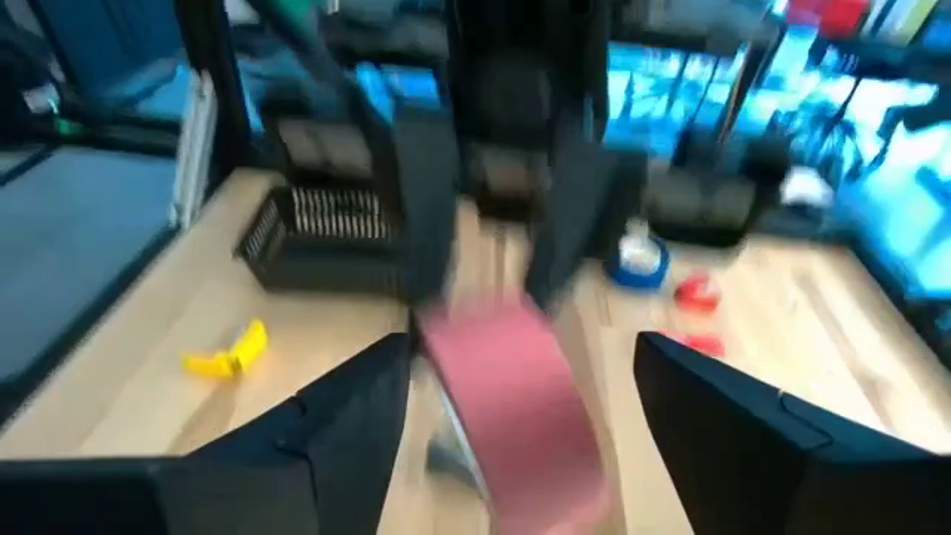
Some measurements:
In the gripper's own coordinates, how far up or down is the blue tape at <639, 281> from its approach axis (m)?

The up/down move of the end effector in its own frame that lines it up with the blue tape at <639, 281> is 0.123 metres down.

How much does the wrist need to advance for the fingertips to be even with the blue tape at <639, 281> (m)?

Along the gripper's pointing direction, the blue tape at <639, 281> lies ahead of the fingertips by 0.343 metres.

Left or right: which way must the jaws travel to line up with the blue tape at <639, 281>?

To grasp the blue tape at <639, 281>, the jaws have to slide right.

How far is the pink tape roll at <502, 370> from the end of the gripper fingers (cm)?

The pink tape roll at <502, 370> lies roughly 1.1 centimetres from the fingertips.

